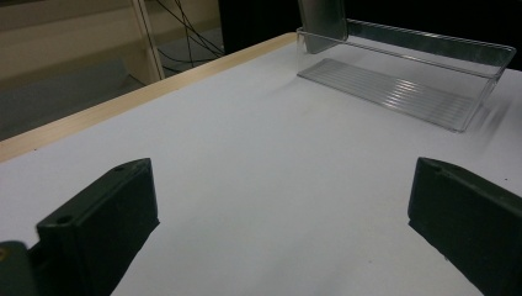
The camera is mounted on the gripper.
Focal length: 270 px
The longest visible dimension of the tray is 0.25 m.
The distance between the camera and the tray comes out to 0.34 m.
